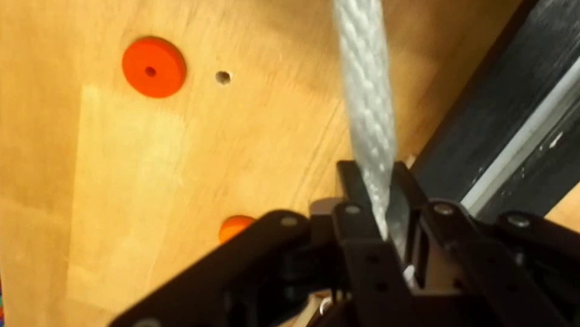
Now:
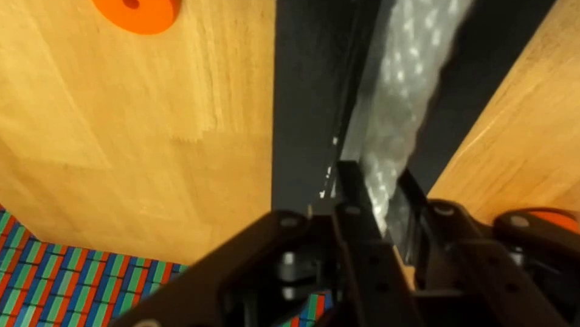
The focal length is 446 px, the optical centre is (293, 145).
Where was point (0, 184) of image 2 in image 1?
[24, 311]
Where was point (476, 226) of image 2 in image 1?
on the gripper
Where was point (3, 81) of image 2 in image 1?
[109, 251]
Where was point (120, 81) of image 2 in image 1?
hidden
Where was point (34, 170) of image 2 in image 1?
[70, 308]
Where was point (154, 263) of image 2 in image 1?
out of view
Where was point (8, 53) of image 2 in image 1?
[130, 239]
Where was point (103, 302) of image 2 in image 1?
out of view
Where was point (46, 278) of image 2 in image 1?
out of view
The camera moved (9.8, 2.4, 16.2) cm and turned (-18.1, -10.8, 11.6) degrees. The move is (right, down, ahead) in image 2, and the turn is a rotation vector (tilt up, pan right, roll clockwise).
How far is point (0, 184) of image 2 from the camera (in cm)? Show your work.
Same point in image 1: (24, 311)
Lens distortion: small
With the camera's turn undone = (24, 311) rotated by (18.1, 10.8, -11.6) degrees = (162, 191)
Parallax in x = 162 - 0 = 162 px
Pixels from centre = 162 - 293 = -131 px
Depth = (focal length × move right - pixels from centre × move ahead) / parallax = (446 × 9.8 - (-131) × 16.2) / 162 = (4370.8 - (-2122.2)) / 162 = 6493 / 162 = 40.1 cm
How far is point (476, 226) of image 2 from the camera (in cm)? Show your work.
Same point in image 1: it moves with the camera, so can't triangulate
Estimated depth ≈ 12.6 cm
